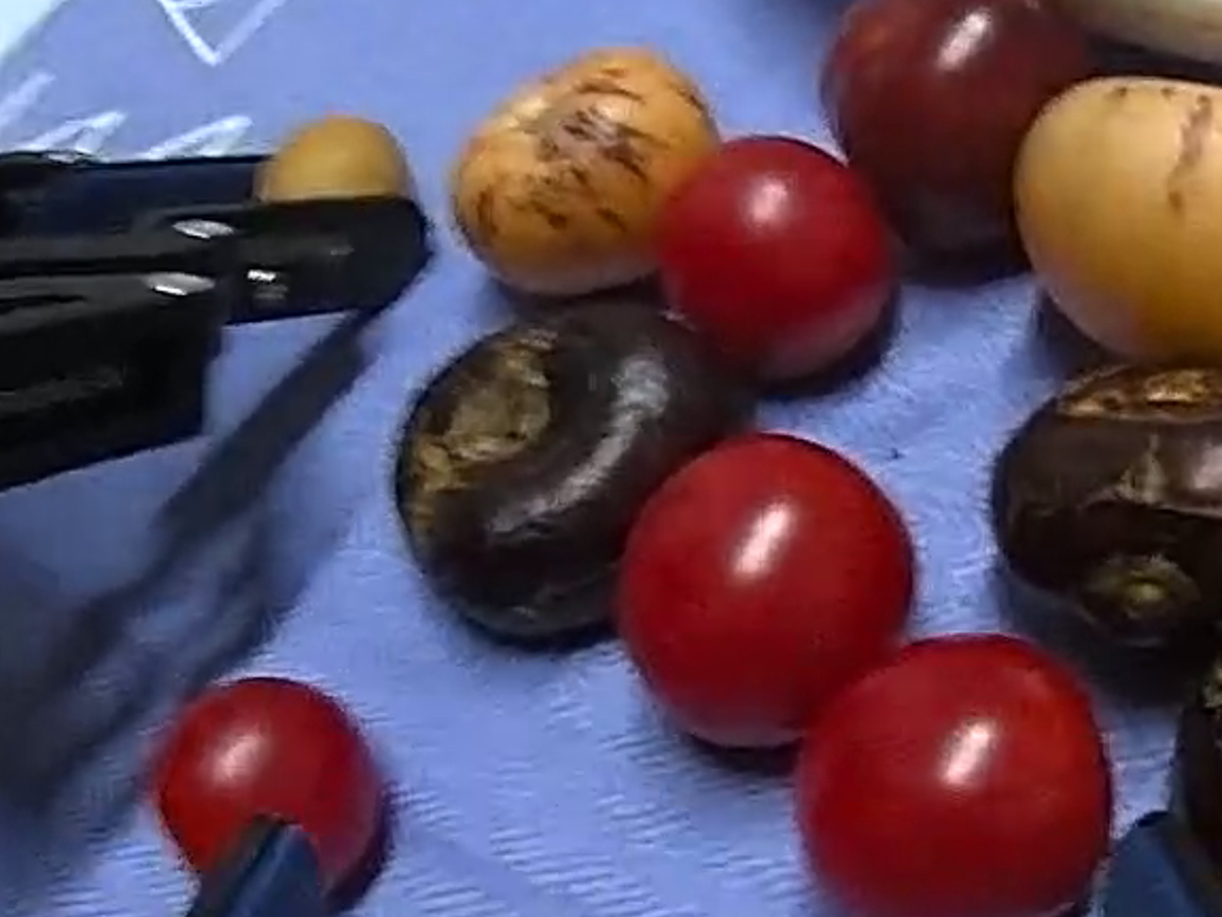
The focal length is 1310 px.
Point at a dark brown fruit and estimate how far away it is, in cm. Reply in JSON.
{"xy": [1157, 497], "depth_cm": 11.6}
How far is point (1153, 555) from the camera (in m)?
0.117
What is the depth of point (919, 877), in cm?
11.1
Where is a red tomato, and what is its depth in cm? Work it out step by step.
Pixel: (769, 574)
Opposite edges: (650, 687), (869, 479)
Size in the image = √((869 − 650)² + (687 − 479)²) = 302 px
Real size ≈ 3.1 cm
Distance = focal length × real size / size in the image = 1310 × 3.1 / 302 = 13.4 cm
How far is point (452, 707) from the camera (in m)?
0.162
